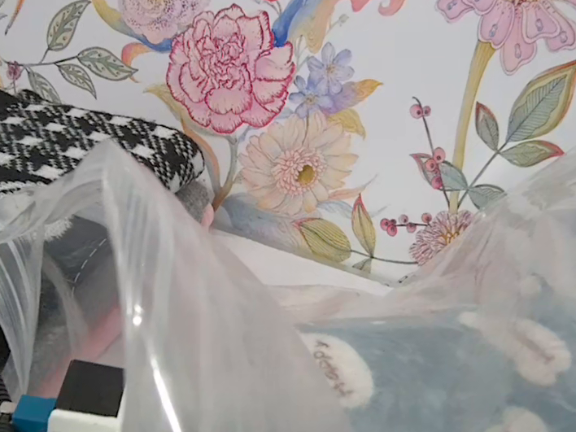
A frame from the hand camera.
The range from the camera to the surface at (473, 93) is 54 cm.
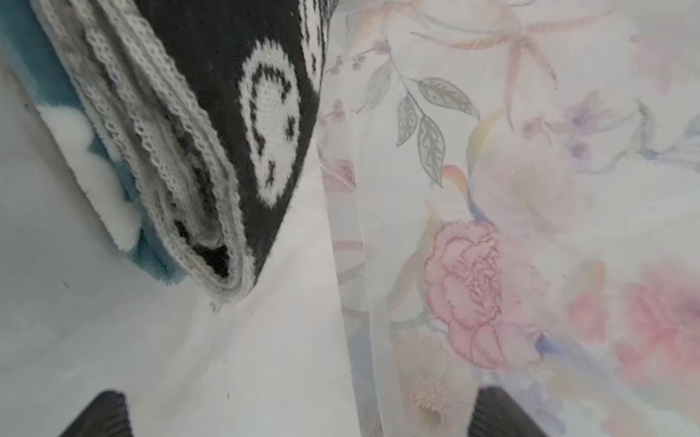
The range from the camera to the surface at (184, 418) is 24 cm.
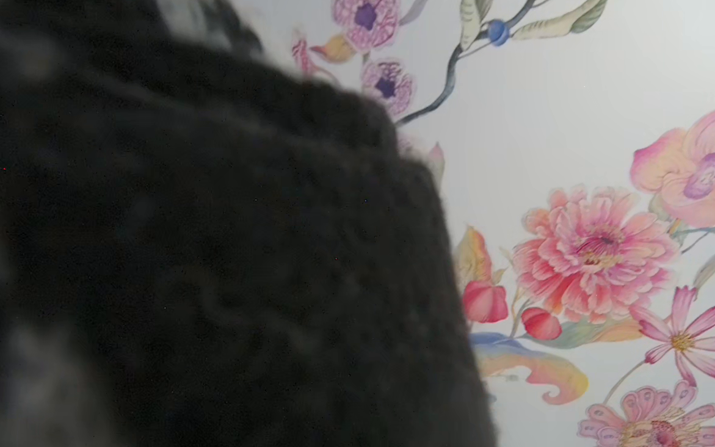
The range from the camera to the surface at (579, 160) is 26 cm.
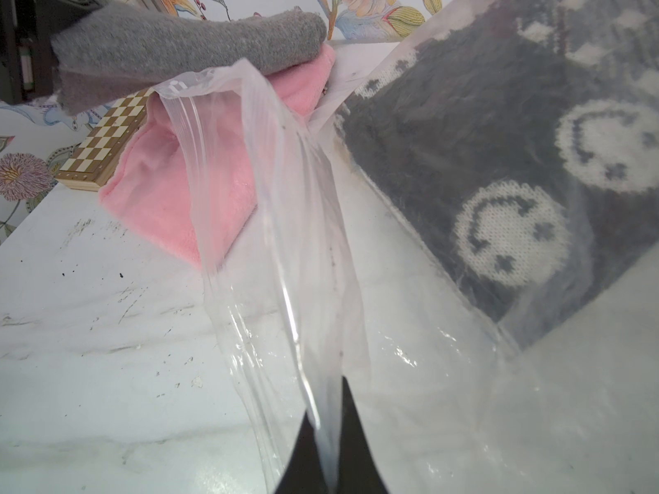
The range from the camera to the surface at (124, 292) is 36 cm.
